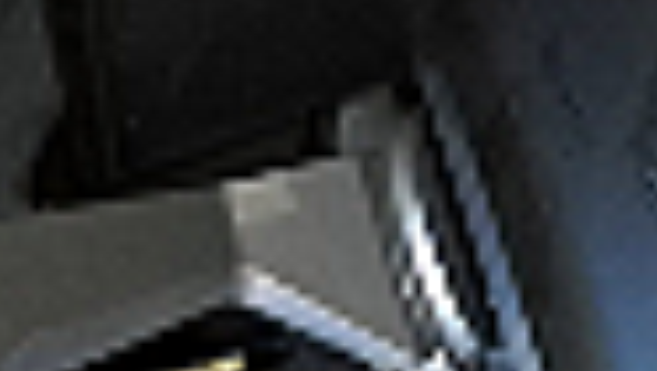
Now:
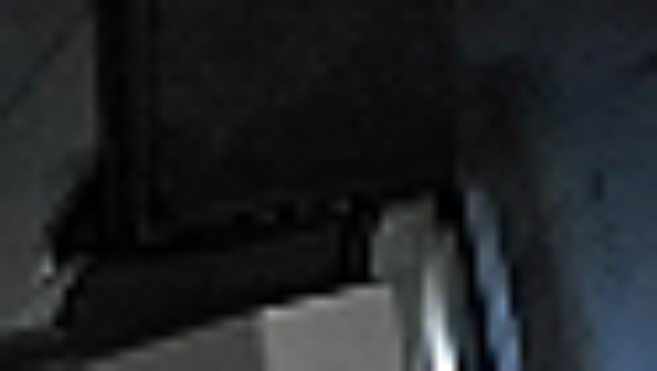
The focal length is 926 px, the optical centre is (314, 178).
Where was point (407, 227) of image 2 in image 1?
[366, 111]
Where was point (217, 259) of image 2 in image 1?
[184, 174]
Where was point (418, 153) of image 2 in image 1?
[374, 57]
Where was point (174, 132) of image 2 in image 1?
[133, 75]
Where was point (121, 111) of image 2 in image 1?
[78, 62]
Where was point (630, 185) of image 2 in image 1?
[582, 49]
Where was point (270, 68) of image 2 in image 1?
out of view
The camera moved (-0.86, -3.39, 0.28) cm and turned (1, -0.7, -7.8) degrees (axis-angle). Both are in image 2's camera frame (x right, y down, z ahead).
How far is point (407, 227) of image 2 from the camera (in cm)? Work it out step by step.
Same point in image 1: (366, 111)
Lens distortion: small
Corrected for the turn = (366, 111) rotated by (-1, 0.7, 7.8) degrees = (385, 136)
Parallax in y = 136 - 227 = -91 px
Pixels from centre = 136 - 178 = -42 px
Depth = (focal length * move down - pixels from centre * move ahead) / parallax = (926 * (-3.39) - (-42) * 0.28) / (-91) = (-3139.14 - (-11.76)) / (-91) = -3127.38 / (-91) = 34.4 cm
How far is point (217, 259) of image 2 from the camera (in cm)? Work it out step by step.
Same point in image 1: (184, 174)
Lens distortion: small
Corrected for the turn = (184, 174) rotated by (-1, 0.7, 7.8) degrees = (196, 173)
Parallax in y = 173 - 259 = -86 px
Pixels from centre = 173 - 178 = -5 px
Depth = (focal length * move down - pixels from centre * move ahead) / parallax = (926 * (-3.39) - (-5) * 0.28) / (-86) = (-3139.14 - (-1.4)) / (-86) = -3137.74 / (-86) = 36.5 cm
